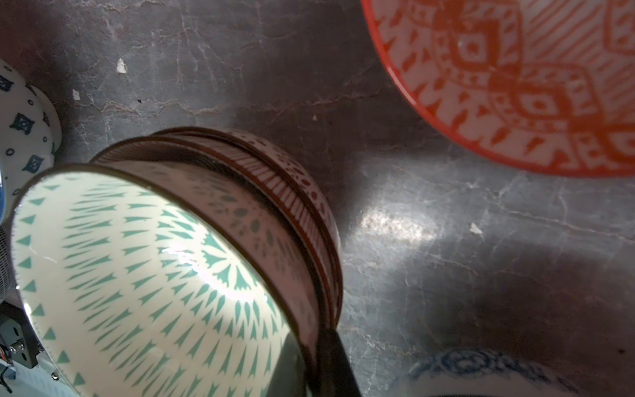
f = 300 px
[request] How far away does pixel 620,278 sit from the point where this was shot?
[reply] Around 14.2 centimeters.
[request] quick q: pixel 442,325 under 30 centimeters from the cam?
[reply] Yep.
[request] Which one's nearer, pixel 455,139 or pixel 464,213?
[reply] Pixel 455,139.
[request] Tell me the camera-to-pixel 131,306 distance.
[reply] Around 14.0 centimeters.
